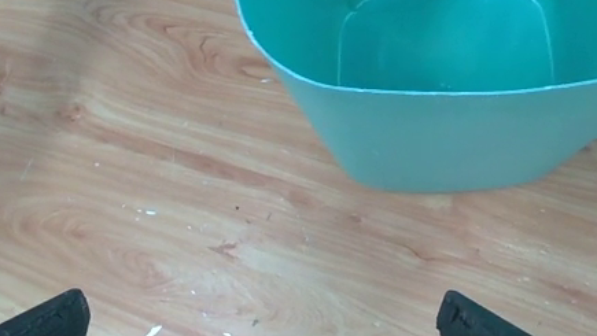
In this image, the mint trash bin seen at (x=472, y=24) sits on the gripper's right.
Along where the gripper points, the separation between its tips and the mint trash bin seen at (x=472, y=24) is 35.5 centimeters.
